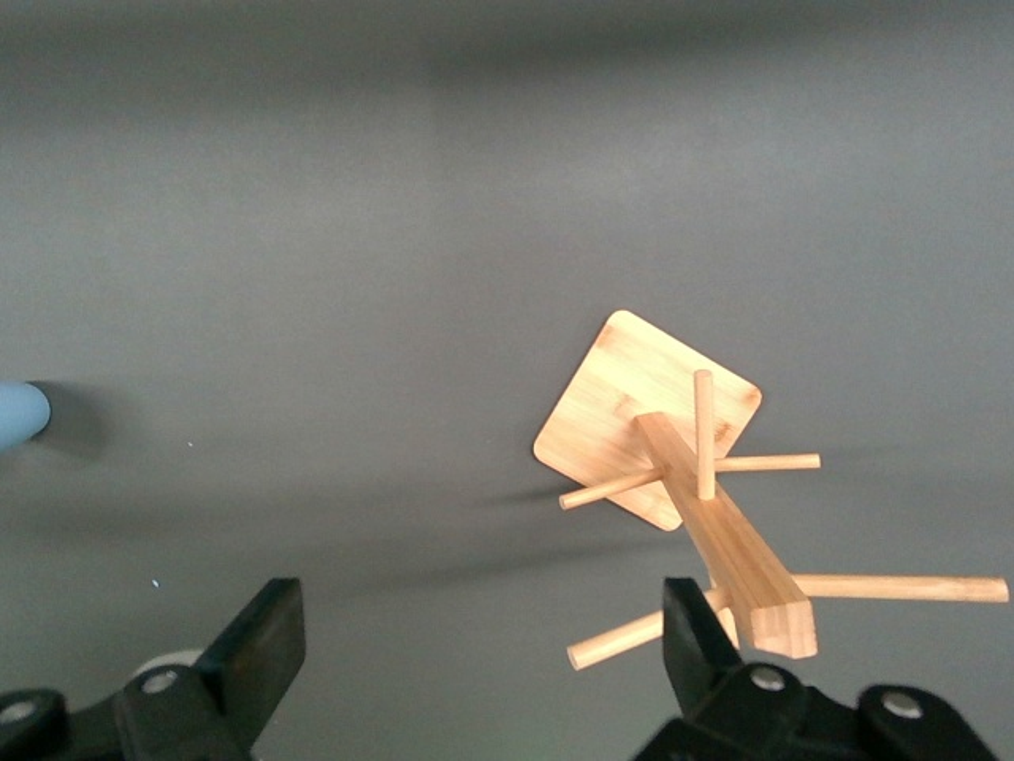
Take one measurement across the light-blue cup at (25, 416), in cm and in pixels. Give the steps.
Actual size ≈ 5.3 cm
Edge pixels: (25, 384), (25, 439)
Size in the image = 439 - 384 = 55 px
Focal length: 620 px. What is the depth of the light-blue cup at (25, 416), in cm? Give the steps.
Distance from the camera = focal length * actual size / size in the image = 620 * 5.3 / 55 = 59.7 cm
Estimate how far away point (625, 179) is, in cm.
54.3
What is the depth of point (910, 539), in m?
0.58
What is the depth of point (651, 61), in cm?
52.6
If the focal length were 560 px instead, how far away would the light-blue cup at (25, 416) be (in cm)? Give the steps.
Distance from the camera = focal length * actual size / size in the image = 560 * 5.3 / 55 = 54.0 cm
